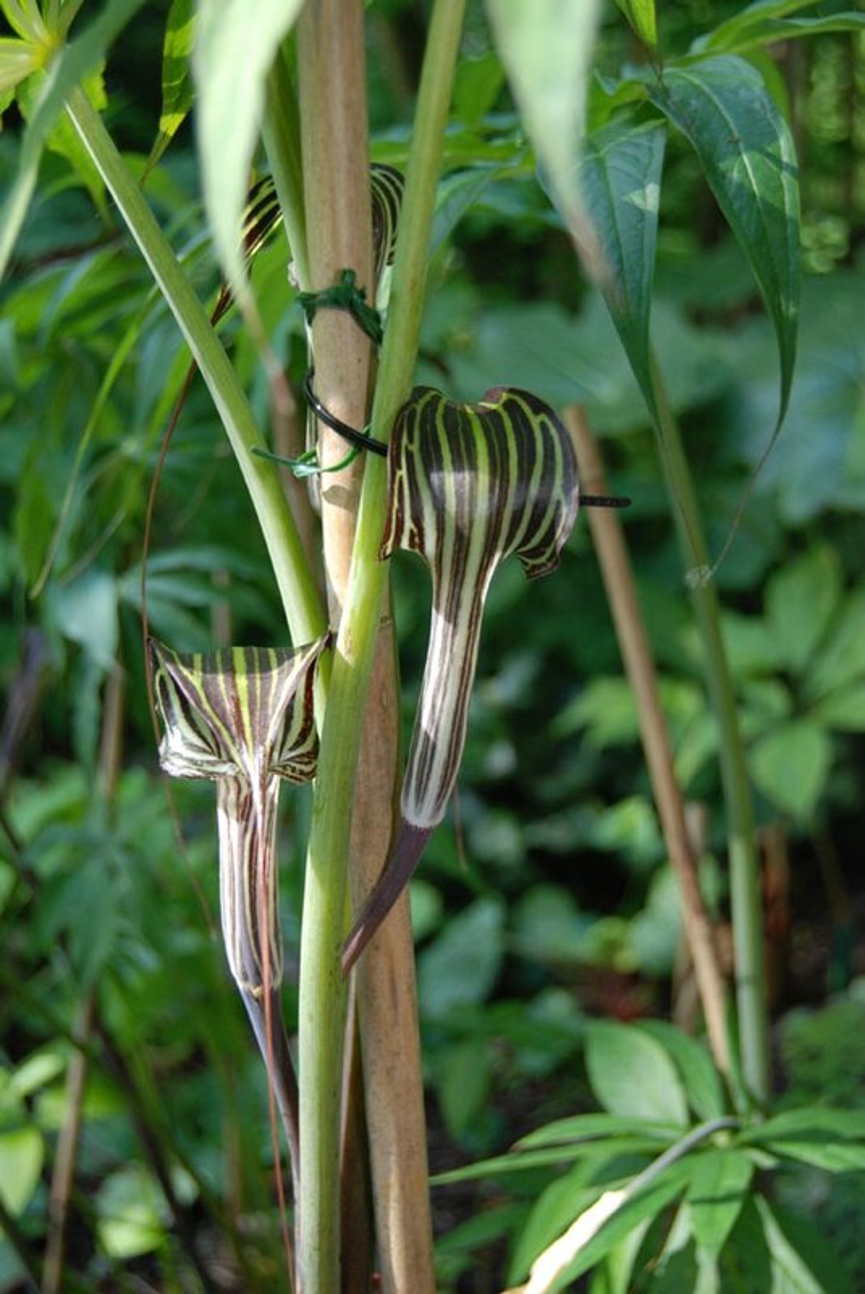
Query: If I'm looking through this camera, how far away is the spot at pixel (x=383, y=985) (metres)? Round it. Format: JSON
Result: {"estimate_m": 0.50}
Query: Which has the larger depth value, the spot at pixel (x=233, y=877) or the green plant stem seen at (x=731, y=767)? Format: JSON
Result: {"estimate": "green plant stem seen at (x=731, y=767)"}
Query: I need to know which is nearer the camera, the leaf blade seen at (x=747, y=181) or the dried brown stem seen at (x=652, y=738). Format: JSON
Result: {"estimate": "leaf blade"}
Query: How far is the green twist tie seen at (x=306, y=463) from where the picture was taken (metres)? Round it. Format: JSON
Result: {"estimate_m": 0.49}
